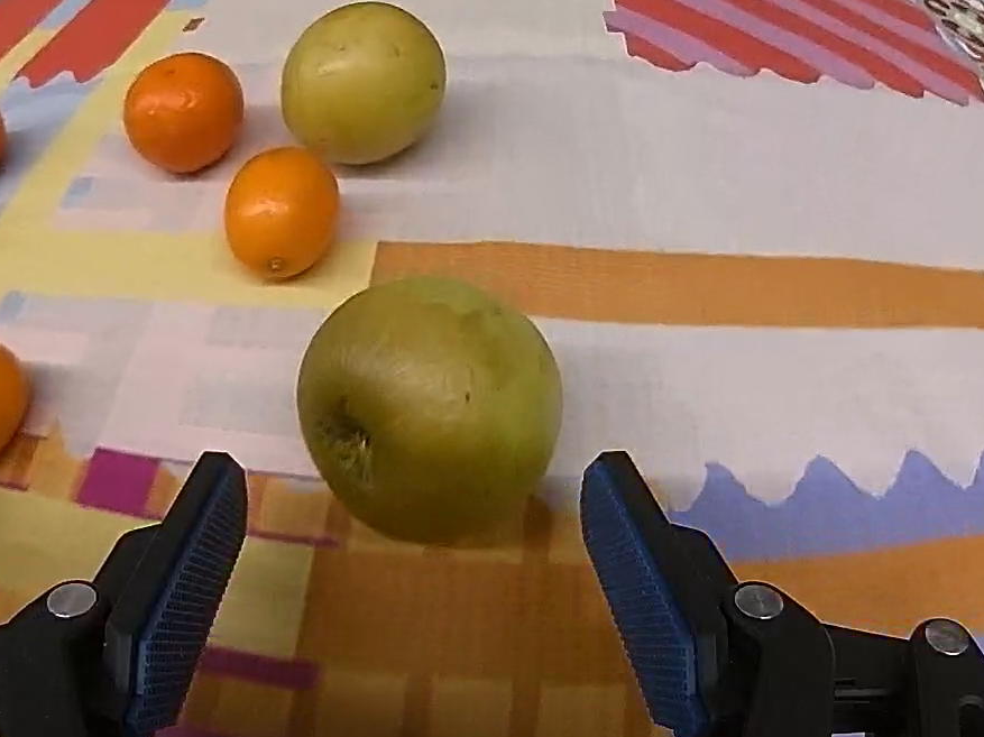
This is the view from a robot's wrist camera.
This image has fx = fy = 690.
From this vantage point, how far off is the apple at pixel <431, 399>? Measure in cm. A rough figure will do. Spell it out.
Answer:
Eleven centimetres.
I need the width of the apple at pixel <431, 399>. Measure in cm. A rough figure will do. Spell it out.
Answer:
Five centimetres.
